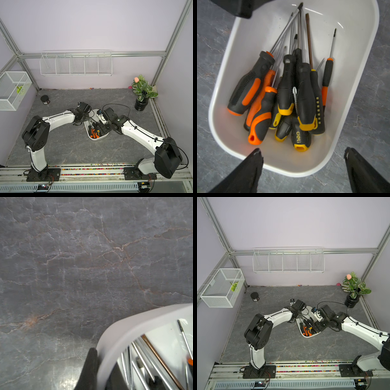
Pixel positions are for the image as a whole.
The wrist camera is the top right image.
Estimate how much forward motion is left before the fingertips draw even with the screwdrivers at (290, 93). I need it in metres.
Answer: ~0.080 m
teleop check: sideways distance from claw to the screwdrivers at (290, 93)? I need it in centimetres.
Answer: left: 1.9 cm
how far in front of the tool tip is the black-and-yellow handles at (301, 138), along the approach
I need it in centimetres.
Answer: ~5.5 cm
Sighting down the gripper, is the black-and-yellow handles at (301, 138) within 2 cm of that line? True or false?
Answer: false
